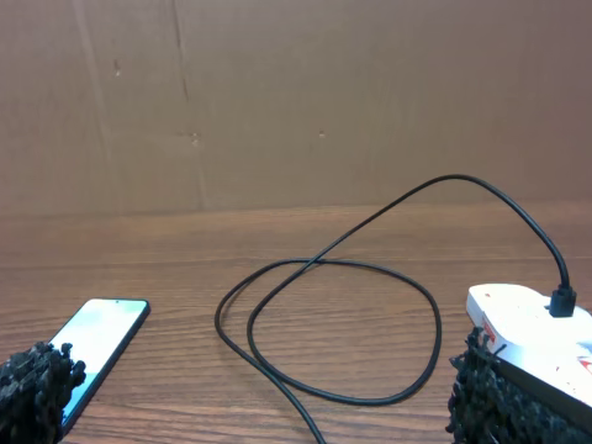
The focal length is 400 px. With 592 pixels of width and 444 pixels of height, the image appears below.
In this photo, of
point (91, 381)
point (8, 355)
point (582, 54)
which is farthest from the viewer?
point (582, 54)

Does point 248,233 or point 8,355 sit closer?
point 8,355

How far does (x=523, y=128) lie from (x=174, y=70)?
0.503m

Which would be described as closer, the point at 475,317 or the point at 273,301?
the point at 475,317

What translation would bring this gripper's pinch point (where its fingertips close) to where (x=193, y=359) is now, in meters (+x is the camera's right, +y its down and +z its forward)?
(-0.085, 0.089, 0.257)

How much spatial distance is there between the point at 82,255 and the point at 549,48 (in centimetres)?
68.2

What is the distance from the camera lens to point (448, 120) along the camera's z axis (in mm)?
584

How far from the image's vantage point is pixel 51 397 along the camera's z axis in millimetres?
83

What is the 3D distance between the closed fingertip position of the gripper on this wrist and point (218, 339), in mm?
298

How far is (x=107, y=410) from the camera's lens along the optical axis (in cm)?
30.5

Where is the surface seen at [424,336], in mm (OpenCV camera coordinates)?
(115, 103, 370)

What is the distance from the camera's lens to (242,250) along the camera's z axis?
525 mm

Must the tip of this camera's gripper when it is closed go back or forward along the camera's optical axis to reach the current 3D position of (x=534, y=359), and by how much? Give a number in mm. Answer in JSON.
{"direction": "forward", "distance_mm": 197}

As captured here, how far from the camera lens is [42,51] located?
0.552 meters

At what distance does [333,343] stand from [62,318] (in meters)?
0.287

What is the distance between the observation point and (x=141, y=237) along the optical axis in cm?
57.3

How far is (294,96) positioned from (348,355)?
37.3 centimetres

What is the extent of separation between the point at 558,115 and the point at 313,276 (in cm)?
41.7

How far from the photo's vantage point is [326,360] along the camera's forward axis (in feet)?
1.136

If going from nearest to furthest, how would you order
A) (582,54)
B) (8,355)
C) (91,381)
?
(91,381)
(8,355)
(582,54)

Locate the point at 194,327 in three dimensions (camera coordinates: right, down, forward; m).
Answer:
(-0.101, 0.104, 0.390)

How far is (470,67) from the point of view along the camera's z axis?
55.2 cm

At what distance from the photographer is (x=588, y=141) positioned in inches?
23.27

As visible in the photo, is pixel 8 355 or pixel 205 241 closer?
pixel 8 355

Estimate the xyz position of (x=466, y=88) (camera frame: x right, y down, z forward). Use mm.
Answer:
(233, -184, 564)

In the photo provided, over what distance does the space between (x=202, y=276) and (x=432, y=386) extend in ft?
0.898

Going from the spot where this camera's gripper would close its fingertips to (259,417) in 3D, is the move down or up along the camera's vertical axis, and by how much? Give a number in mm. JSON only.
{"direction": "down", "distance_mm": 111}
